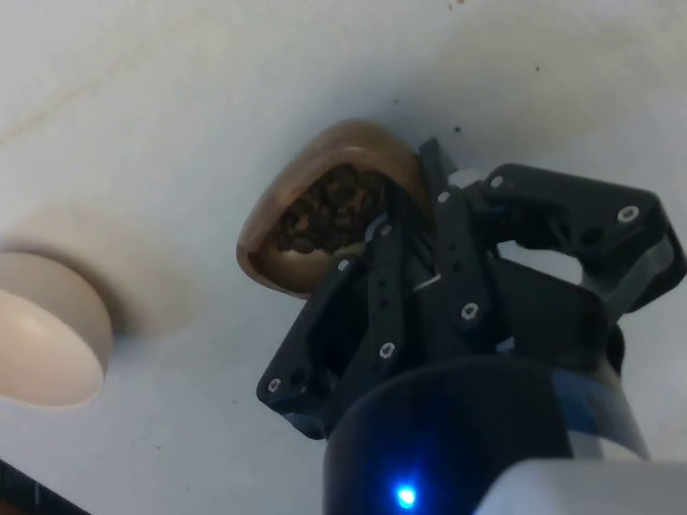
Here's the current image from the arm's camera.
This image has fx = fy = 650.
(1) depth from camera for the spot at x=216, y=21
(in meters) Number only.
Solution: 0.295
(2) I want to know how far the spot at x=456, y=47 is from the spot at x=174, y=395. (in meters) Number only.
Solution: 0.354
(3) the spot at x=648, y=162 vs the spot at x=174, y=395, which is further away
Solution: spot at x=174, y=395
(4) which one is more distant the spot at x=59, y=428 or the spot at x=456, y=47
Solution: spot at x=59, y=428
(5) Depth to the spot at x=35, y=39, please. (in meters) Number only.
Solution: 0.317
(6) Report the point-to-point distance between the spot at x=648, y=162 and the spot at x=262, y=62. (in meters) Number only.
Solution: 0.186
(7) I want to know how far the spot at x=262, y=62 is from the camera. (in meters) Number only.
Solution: 0.305
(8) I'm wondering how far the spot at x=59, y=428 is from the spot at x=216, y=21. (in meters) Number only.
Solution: 0.432
